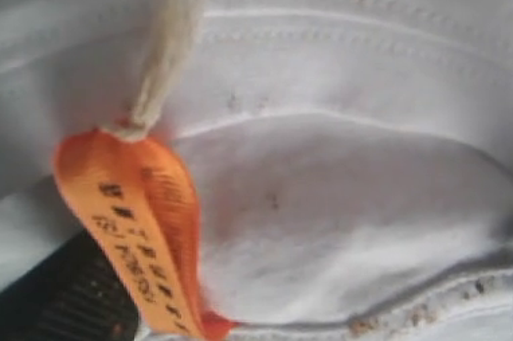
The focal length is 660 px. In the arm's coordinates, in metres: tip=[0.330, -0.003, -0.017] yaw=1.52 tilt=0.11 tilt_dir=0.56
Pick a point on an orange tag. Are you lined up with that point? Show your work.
Orange tag: at (129, 191)
Where the gripper would land: (334, 267)
Gap right in the image ~ -0.030 m
Gap up in the image ~ 0.027 m
Image right, in the arm's axes = (cos(yaw), sin(yaw)) = (cos(1.52), sin(1.52)) = (0.051, 0.999)
Image up, in the arm's axes = (-sin(yaw), cos(yaw)) = (-0.999, 0.051)
Move = gap right * image right + gap up * image up = -0.030 * (0.051, 0.999) + 0.027 * (-0.999, 0.051) = (-0.029, -0.029) m
Goal = tip + move = (0.330, -0.003) + (-0.029, -0.029) = (0.301, -0.032) m
Distance to move = sqrt((-0.029)**2 + (-0.029)**2) = 0.041 m
Lined up (within 0.02 m)? 0.041 >= 0.02, so no
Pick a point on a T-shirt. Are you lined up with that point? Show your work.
T-shirt: at (481, 23)
Where the gripper would land: (334, 267)
Gap right in the image ~ 0.018 m
Gap up in the image ~ 0.050 m
Image right, in the arm's axes = (cos(yaw), sin(yaw)) = (cos(1.52), sin(1.52)) = (0.051, 0.999)
Image up, in the arm's axes = (-sin(yaw), cos(yaw)) = (-0.999, 0.051)
Move = gap right * image right + gap up * image up = 0.018 * (0.051, 0.999) + 0.050 * (-0.999, 0.051) = (-0.049, 0.021) m
Goal = tip + move = (0.330, -0.003) + (-0.049, 0.021) = (0.281, 0.018) m
Distance to move = sqrt((-0.049)**2 + 0.021**2) = 0.053 m
Lined up (within 0.02 m)? 0.053 >= 0.02, so no
